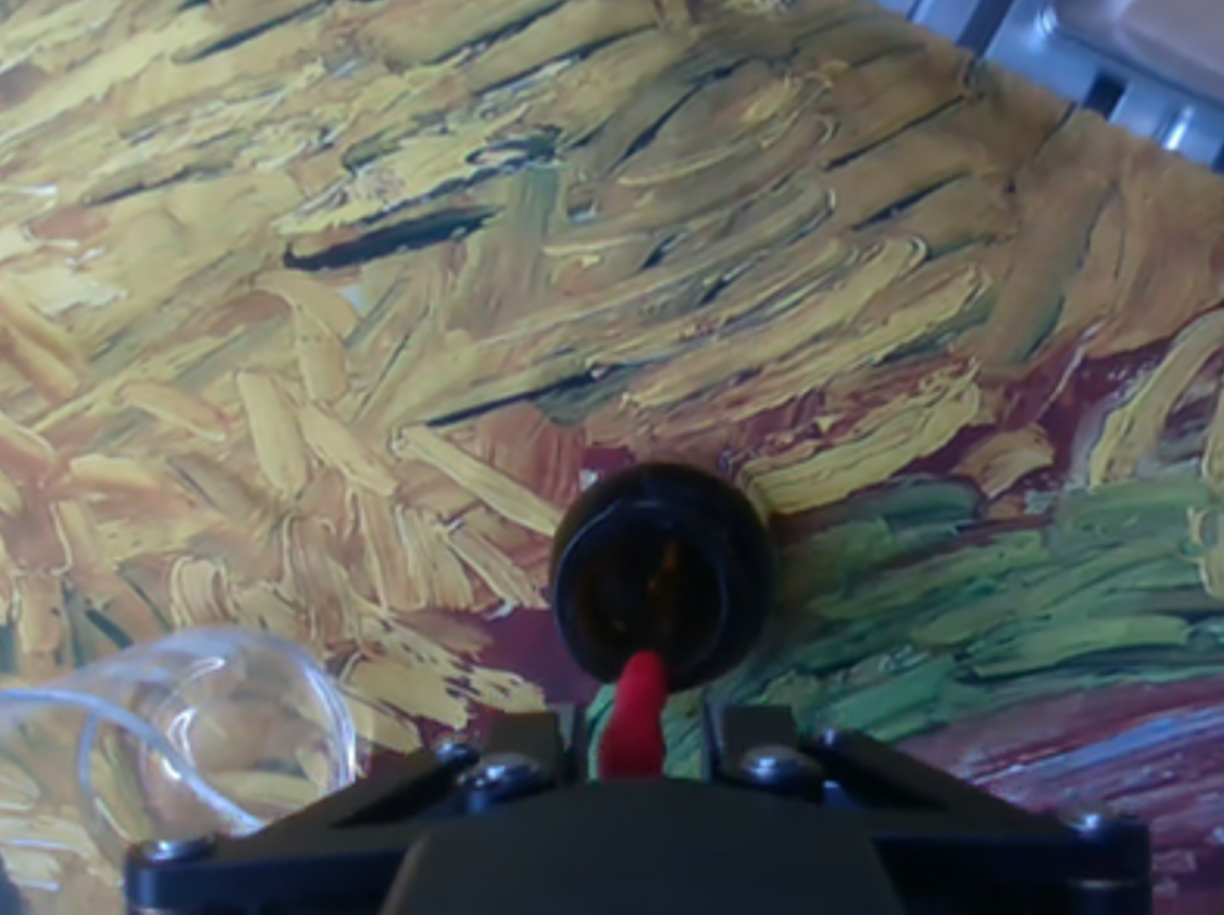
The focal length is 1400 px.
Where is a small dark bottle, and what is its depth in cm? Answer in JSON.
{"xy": [664, 574], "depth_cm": 31.0}
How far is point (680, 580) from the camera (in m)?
0.31
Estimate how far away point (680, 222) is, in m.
0.41
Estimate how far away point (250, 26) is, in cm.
42.0
